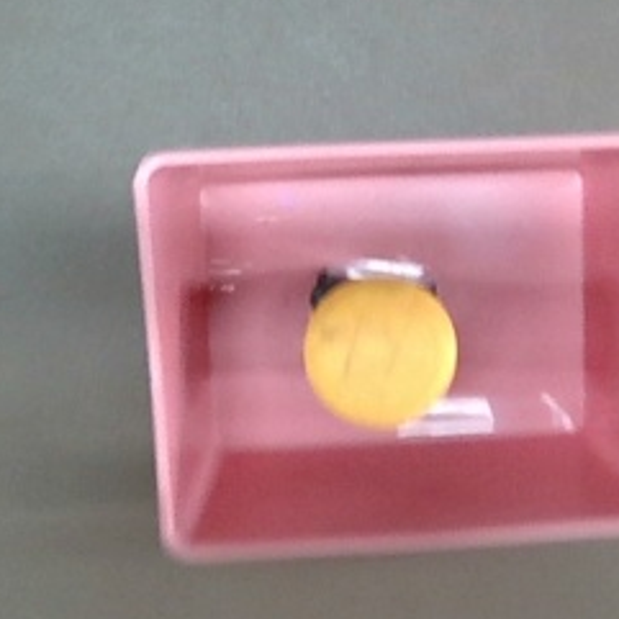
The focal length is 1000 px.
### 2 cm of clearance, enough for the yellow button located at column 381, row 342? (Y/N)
N

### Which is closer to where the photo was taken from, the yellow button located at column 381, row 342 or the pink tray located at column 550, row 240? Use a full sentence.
When the yellow button located at column 381, row 342 and the pink tray located at column 550, row 240 are compared by distance to the camera, the closer is the yellow button.

